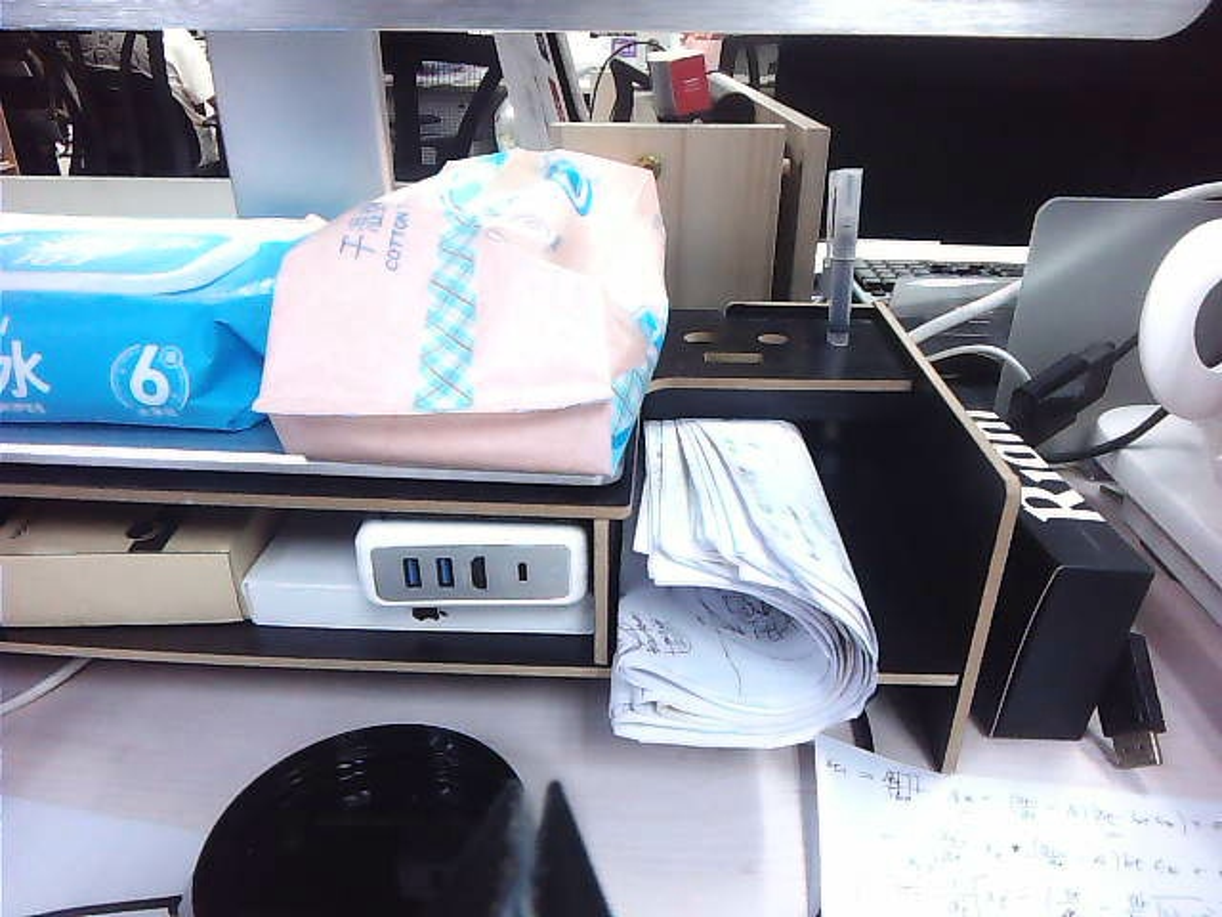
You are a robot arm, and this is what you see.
If this photo were printed as a transparency, would the black monitor appear on the right or left when viewed face-up?
right

From the camera's view, which of the two is not the rightmost: the black monitor or the pink tissue pack?
the pink tissue pack

Suppose someone stood far beyond both objects, looking straight back toward the camera. Which would be nearer to them, the pink tissue pack or the black monitor?
the black monitor

In a NumPy image array indexed as img[row, col] with row 0 at the top, is the row index of the pink tissue pack smaller than that of the black monitor?
no

Does the black monitor fail to be farther from the lens than the pink tissue pack?
no

